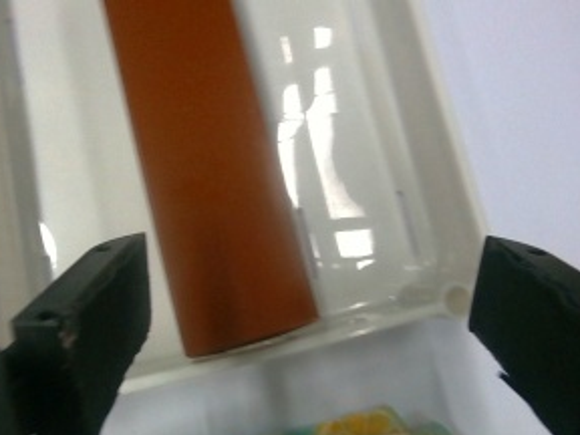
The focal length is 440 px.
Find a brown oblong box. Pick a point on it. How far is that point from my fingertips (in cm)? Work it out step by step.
Where the fingertips would meet: pixel (301, 274), depth ≈ 11.2 cm
Brown oblong box: pixel (206, 148), depth ≈ 15.7 cm
Ahead = object depth − fingertip depth = 15.7 − 11.2 = 4.5 cm
Right of the fingertips ≈ -3.0 cm
Down from the fingertips ≈ -4.2 cm
Straight-line distance = √(ahead² + right² + down²) = √(4.5² + (-3.0)² + (-4.2)²) = 6.8 cm
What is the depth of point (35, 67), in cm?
20.5
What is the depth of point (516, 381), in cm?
8.3
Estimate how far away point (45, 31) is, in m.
0.21
